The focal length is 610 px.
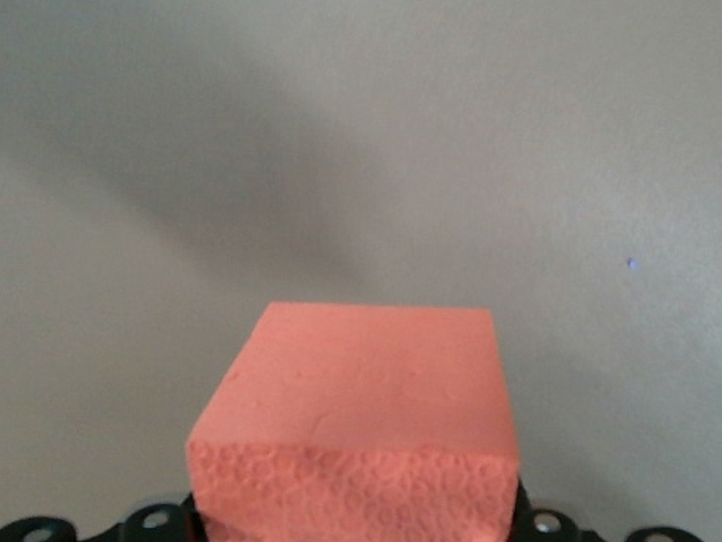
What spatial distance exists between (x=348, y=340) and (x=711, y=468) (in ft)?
0.817

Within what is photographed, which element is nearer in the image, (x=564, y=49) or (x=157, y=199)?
(x=564, y=49)

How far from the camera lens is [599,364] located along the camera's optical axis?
0.950 feet

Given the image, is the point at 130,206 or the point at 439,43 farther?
the point at 130,206

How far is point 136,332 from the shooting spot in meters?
0.313

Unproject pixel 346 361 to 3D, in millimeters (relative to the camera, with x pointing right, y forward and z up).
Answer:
(-3, 138, -20)

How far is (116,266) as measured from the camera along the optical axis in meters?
0.304

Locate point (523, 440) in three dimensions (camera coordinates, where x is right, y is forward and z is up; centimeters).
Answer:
(8.2, 30.5, -8.5)

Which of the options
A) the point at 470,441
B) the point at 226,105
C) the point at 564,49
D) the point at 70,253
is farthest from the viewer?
the point at 70,253

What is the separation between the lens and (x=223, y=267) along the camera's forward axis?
0.297 metres

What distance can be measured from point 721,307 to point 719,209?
0.047m

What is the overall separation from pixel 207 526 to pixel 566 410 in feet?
0.722

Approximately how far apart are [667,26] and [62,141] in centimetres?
27.4

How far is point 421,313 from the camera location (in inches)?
6.32

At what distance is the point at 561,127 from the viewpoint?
0.859 ft

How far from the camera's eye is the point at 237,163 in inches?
11.14

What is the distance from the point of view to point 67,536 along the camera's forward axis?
0.111 meters

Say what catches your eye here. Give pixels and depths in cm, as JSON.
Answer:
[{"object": "orange block", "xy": [356, 452], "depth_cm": 10.8}]
